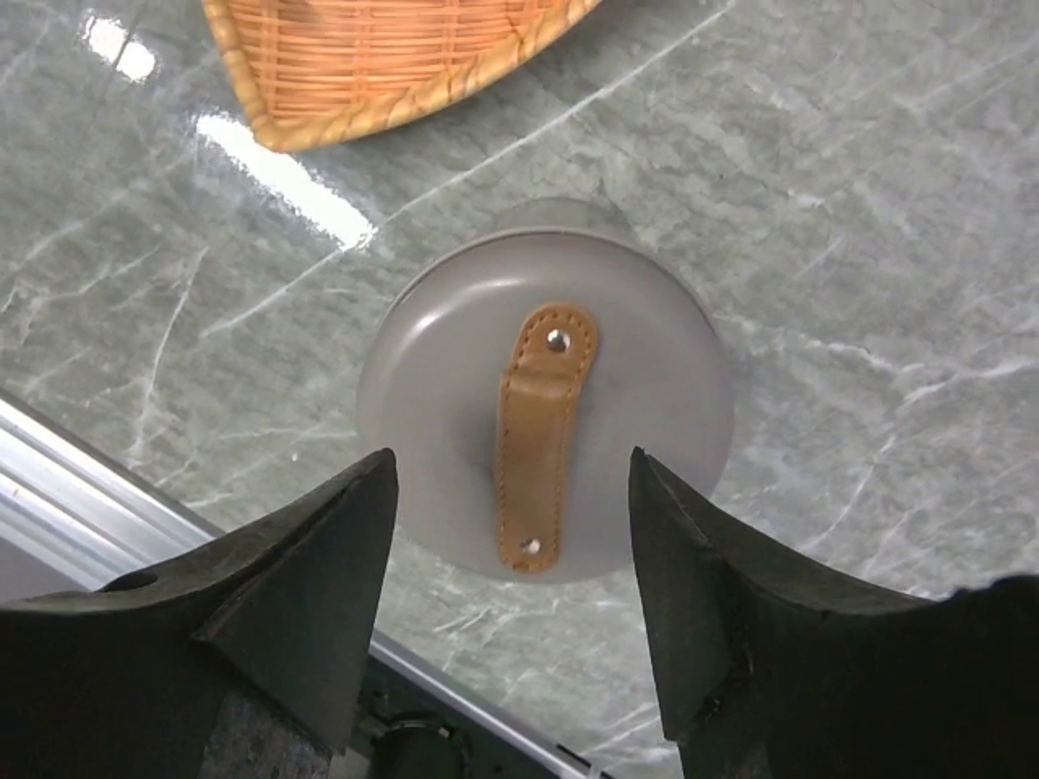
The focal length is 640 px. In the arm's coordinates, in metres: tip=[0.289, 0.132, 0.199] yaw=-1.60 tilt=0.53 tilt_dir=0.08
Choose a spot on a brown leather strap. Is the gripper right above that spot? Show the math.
Brown leather strap: pixel (541, 434)
Spot straight below the gripper: (514, 442)
Error right in the image ~ 0.007 m
Error up in the image ~ 0.002 m
Image right, in the arm's axes = (cos(yaw), sin(yaw)) = (cos(-1.60), sin(-1.60)) = (-0.029, -1.000)
Image up, in the arm's axes = (-sin(yaw), cos(yaw)) = (1.000, -0.029)
Move = error right * image right + error up * image up = 0.007 * (-0.029, -1.000) + 0.002 * (1.000, -0.029) = (0.002, -0.007) m
New position = tip + move = (0.289, 0.132) + (0.002, -0.007) = (0.291, 0.125) m
Length of the move = sqrt(0.002**2 + (-0.007)**2) = 0.007 m
Lined up (within 0.02 m)? 0.007 < 0.02, so yes
